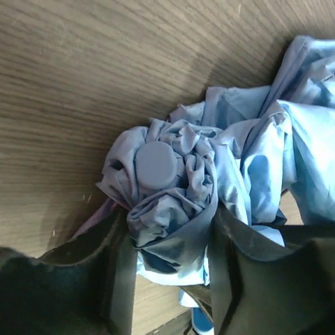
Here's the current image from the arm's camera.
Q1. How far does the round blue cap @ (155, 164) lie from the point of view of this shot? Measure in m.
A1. Depth: 0.110 metres.

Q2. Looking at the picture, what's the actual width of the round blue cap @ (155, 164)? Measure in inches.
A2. Close to 0.7 inches.

